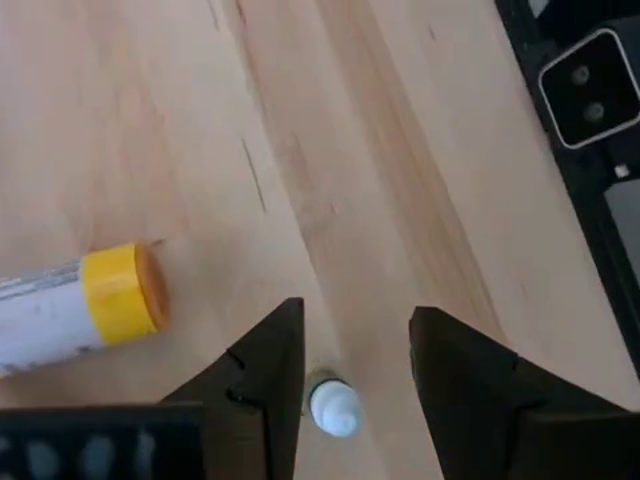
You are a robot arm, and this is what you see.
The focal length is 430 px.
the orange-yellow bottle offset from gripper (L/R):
0.10 metres left
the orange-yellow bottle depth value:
0.14 metres
